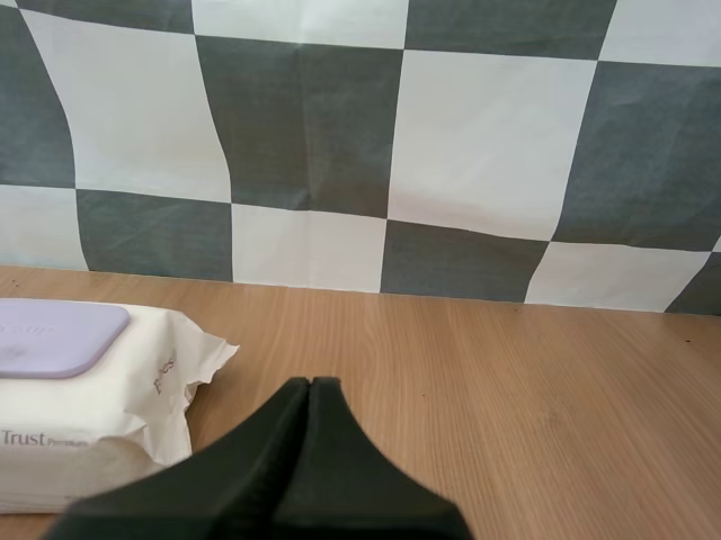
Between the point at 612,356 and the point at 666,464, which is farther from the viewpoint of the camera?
the point at 612,356

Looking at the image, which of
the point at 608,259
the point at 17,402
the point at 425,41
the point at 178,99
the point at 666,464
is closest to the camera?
the point at 17,402

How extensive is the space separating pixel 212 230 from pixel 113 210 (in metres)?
0.10

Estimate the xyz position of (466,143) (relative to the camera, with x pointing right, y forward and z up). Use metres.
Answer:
(0.087, 0.367, 0.111)

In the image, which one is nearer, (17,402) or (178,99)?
(17,402)

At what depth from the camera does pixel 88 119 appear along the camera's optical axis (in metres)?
0.39

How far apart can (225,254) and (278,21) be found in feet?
0.74

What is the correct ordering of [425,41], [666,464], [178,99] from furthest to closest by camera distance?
[178,99]
[425,41]
[666,464]

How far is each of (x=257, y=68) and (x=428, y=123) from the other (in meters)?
0.14

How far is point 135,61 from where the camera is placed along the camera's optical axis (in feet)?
1.16

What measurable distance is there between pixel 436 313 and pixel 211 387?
0.714ft

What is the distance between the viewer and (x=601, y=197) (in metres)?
0.39

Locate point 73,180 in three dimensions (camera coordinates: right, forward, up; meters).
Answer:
(-0.281, 0.419, 0.091)

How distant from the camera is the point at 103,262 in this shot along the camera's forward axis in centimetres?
44.7

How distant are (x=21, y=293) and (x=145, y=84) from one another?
224 mm

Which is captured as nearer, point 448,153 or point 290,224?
point 448,153

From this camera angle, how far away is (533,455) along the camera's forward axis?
0.908 feet

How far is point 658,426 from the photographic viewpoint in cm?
30.9

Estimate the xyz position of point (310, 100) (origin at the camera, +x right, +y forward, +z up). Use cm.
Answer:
(-4.3, 35.2, 14.1)

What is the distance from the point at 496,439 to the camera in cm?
28.5

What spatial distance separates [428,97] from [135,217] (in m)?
0.31

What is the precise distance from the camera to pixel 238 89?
355 millimetres

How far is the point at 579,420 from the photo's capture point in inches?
12.06
